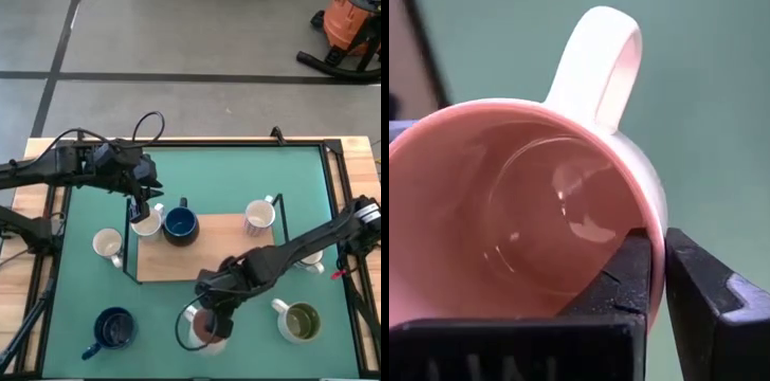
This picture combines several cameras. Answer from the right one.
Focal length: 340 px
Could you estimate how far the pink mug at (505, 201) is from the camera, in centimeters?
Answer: ~14.7 centimeters
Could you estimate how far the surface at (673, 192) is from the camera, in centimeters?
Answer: ~21.7 centimeters
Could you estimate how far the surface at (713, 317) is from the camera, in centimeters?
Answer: ~5.9 centimeters
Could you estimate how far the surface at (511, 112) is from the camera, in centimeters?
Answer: ~10.2 centimeters
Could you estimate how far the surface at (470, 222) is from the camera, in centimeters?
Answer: ~14.5 centimeters
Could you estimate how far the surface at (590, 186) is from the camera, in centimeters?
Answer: ~13.9 centimeters
